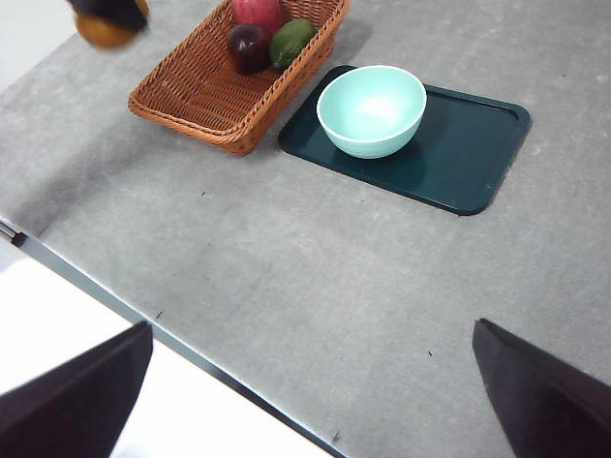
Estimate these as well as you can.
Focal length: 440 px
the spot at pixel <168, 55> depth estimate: 597 millimeters
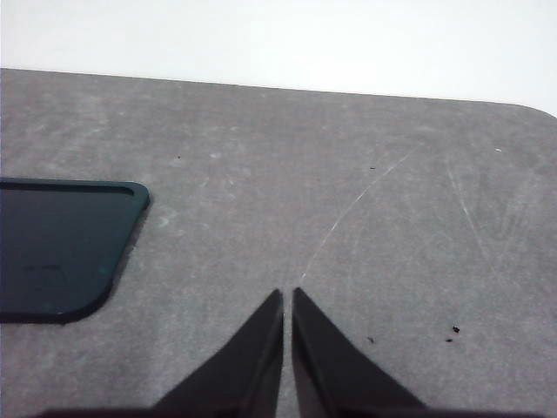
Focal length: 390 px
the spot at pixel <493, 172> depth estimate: 500 millimeters
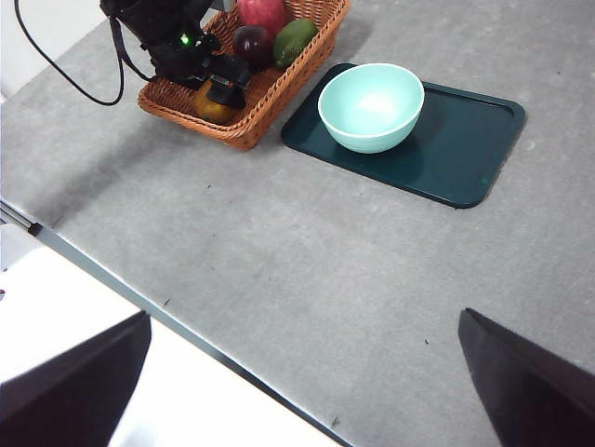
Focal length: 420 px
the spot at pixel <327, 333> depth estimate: 404 millimeters
